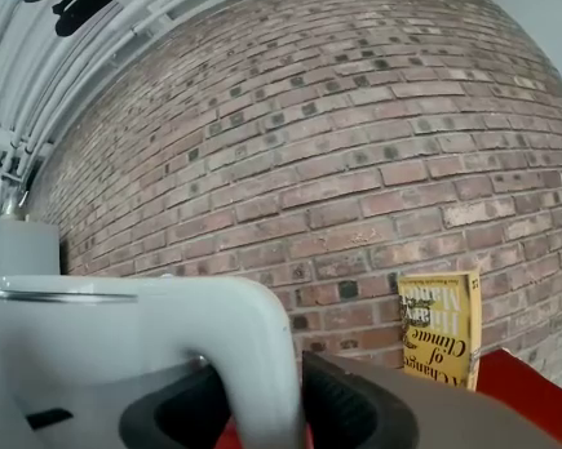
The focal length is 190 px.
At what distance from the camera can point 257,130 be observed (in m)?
0.529

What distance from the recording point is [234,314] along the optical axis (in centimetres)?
7.5

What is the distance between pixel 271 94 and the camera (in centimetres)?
54.2

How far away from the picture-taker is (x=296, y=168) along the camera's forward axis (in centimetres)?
48.0

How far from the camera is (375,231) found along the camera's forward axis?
0.409m

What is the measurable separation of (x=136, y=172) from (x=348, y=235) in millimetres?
771

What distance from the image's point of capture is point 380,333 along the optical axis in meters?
0.362

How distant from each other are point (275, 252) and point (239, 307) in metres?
0.380

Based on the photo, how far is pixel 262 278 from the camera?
0.452m

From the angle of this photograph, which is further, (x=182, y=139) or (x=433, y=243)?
(x=182, y=139)

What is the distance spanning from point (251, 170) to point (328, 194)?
0.682 feet

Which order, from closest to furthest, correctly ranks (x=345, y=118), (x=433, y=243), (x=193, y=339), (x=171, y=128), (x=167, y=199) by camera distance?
(x=193, y=339) < (x=433, y=243) < (x=345, y=118) < (x=167, y=199) < (x=171, y=128)

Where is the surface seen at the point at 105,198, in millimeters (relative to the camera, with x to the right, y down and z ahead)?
(-771, -152, 689)

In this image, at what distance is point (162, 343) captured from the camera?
7.3cm

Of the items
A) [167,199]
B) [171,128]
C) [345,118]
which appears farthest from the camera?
[171,128]

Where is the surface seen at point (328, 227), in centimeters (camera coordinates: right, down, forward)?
(10.7, 0.6, 43.6)

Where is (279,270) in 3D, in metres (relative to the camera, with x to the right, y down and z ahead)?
(-0.002, 0.107, 0.445)

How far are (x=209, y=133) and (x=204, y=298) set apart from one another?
2.022 feet

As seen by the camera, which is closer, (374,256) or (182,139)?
(374,256)

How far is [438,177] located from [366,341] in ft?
1.346

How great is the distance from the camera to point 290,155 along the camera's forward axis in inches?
19.34

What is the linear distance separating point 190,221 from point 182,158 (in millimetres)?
220

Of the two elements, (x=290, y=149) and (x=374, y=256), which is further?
(x=290, y=149)
